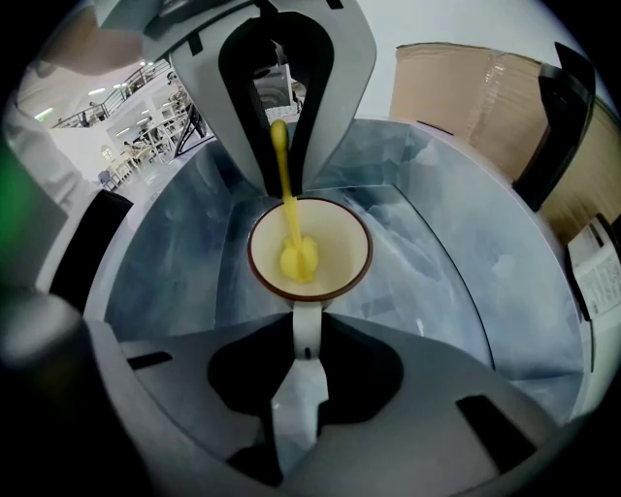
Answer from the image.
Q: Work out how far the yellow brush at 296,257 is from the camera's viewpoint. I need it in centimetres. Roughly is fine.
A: 12 cm.
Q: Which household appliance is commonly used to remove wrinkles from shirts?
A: A clothes iron
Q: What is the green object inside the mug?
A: The object in the mug is yellow, not green.
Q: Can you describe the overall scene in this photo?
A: A wide-angle view looks past grey and black gripper parts at a shiny, marbled blue-grey surface. A pale mug with a brown rim sits in the middle, with a yellow object inside it. Brown cardboard stands on the right, and a bright indoor space with railings is visible in the background on the left.
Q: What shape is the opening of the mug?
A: The mug's opening is round.
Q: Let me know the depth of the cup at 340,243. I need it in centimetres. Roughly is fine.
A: 12 cm.
